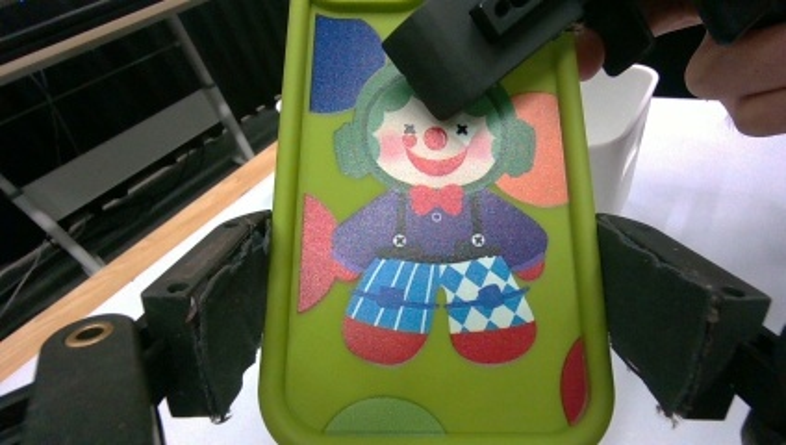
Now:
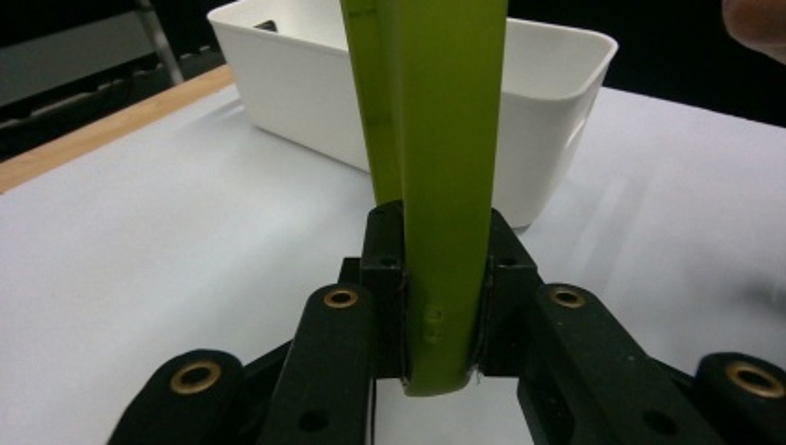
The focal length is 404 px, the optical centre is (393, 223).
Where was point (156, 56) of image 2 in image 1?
[221, 124]
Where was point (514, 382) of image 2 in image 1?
hidden
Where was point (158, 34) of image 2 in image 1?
[221, 105]
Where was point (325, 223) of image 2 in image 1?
hidden
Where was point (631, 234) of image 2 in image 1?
[706, 251]
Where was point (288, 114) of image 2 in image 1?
hidden
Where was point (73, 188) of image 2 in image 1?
hidden
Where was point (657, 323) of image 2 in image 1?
hidden
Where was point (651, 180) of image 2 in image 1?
[721, 190]
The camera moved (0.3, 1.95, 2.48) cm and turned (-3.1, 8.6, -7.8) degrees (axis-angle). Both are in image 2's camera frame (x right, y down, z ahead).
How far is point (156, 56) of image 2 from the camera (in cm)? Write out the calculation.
In image 1: (221, 124)
Lens distortion: small
Corrected for the turn = (221, 124) rotated by (3.1, -8.6, 7.8) degrees = (159, 63)
Shift in y = 63 - 56 = 7 px, too small to triangulate
Depth ≈ 158.3 cm
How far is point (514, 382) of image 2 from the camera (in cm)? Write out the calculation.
In image 1: hidden, so can't triangulate
Depth ≈ 18.8 cm
